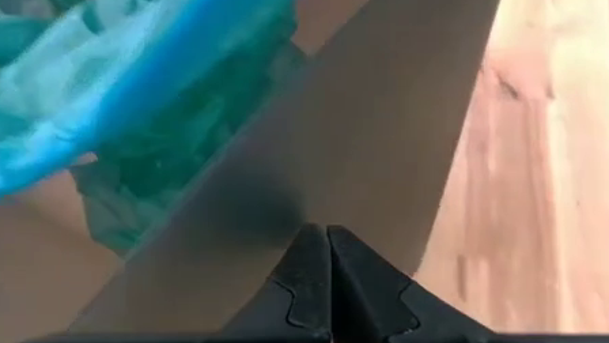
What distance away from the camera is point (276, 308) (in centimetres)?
6.4

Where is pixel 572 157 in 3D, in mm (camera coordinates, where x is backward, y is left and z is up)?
(-300, -180, 10)

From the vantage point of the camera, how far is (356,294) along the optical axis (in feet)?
0.235

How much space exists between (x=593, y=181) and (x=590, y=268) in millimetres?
60

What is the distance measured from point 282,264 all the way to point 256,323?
0.070ft

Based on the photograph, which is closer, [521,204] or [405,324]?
[405,324]

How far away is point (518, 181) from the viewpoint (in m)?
0.300

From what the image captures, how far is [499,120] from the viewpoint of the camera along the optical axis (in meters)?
0.328

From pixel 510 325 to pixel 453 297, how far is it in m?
0.034

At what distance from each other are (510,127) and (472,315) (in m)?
0.140

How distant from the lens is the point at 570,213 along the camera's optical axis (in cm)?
28.1

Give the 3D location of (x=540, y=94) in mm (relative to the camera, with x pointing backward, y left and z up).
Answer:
(-330, -175, 57)

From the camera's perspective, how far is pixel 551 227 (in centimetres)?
27.9

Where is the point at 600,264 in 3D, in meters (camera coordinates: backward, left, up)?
(-0.261, -0.173, -0.055)

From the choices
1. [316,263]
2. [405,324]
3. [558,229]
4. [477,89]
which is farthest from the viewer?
[477,89]

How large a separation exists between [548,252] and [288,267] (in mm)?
248

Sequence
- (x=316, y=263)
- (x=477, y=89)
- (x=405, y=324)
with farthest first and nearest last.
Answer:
1. (x=477, y=89)
2. (x=316, y=263)
3. (x=405, y=324)

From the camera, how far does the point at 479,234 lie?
0.948ft

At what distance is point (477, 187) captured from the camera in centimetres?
30.6

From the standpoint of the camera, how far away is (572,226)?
0.276 m

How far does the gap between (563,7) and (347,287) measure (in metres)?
0.385

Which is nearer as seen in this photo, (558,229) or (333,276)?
(333,276)
